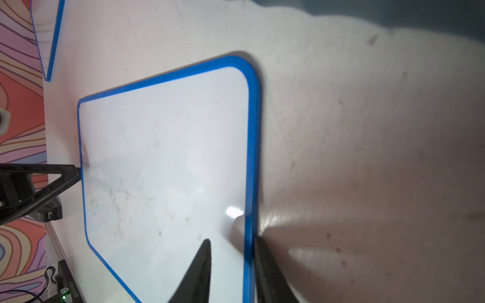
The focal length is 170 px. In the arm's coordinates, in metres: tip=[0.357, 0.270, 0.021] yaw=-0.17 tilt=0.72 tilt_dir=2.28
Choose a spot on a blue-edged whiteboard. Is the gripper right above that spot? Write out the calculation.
Blue-edged whiteboard: pixel (169, 130)
Going straight down, the gripper lands at: (245, 240)
Offset right in the picture ≈ -0.069 m
Offset up in the picture ≈ 0.064 m
Picture right, in the arm's axes = (cos(yaw), sin(yaw)) = (cos(-0.17), sin(-0.17)) = (0.986, -0.169)
Picture up, in the arm's axes = (-sin(yaw), cos(yaw)) = (0.169, 0.986)
Move = offset right * picture right + offset up * picture up = -0.069 * (0.986, -0.169) + 0.064 * (0.169, 0.986) = (-0.057, 0.075) m
Goal = tip + move = (0.357, 0.270) + (-0.057, 0.075) = (0.300, 0.345) m
Length of the move = sqrt((-0.057)^2 + 0.075^2) = 0.094 m
Lined up (within 0.02 m)? 0.094 >= 0.02, so no
